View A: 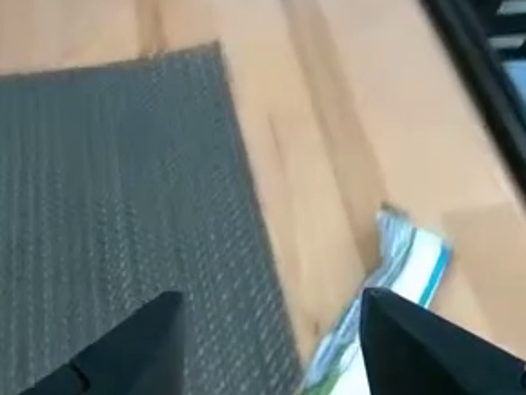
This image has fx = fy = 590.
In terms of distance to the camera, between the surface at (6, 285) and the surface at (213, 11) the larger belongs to the surface at (213, 11).
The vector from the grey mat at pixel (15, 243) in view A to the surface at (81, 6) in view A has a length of 18.2cm.
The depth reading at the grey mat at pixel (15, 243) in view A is 26.9cm.
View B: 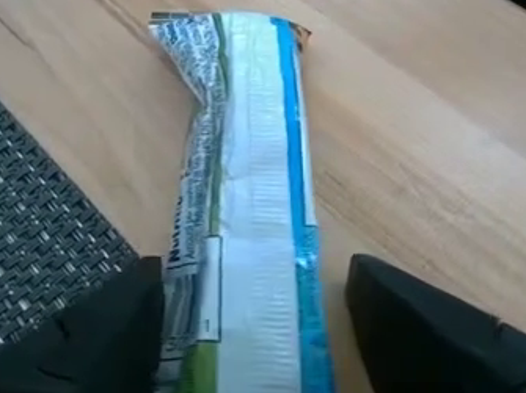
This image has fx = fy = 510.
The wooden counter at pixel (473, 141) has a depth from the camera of 12.7cm.
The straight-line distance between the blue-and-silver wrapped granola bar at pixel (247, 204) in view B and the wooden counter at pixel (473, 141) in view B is 5.9cm.
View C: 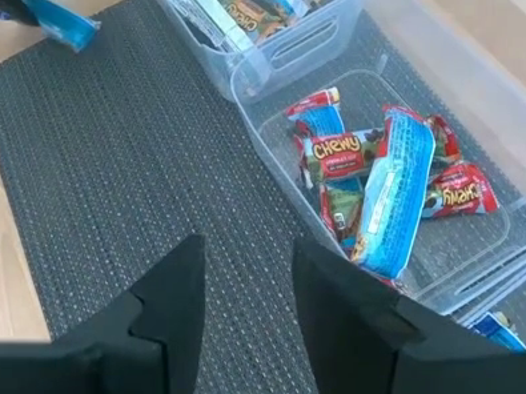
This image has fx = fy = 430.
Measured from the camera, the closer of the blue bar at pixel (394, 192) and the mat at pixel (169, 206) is the blue bar.
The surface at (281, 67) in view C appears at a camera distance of 36.4cm.
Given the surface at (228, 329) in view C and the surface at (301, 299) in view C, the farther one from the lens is the surface at (228, 329) in view C.
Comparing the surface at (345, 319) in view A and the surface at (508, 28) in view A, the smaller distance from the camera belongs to the surface at (345, 319) in view A.
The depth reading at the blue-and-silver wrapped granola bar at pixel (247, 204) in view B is 10.5cm.
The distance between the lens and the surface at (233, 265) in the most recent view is 32.6cm.
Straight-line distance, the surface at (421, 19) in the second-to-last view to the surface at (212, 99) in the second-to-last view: 6.6cm.
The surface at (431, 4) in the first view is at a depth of 40.8cm.
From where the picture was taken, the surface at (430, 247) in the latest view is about 32.9cm away.
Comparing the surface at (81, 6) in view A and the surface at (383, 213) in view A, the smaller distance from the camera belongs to the surface at (383, 213) in view A.
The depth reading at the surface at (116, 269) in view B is 10.6cm.
